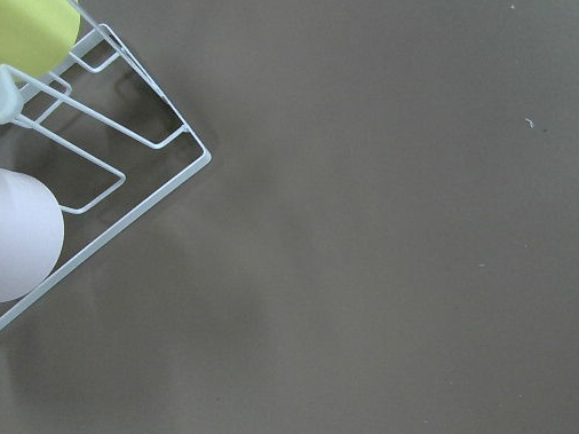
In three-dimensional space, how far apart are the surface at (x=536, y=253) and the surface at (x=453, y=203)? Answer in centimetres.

about 6.3 cm

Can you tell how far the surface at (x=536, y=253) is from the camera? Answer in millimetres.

about 347 mm

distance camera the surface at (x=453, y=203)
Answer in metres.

about 0.361 m

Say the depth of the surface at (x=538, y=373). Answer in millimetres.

about 333 mm

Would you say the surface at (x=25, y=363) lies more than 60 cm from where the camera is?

no

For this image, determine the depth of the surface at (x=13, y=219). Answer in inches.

about 10.8 in

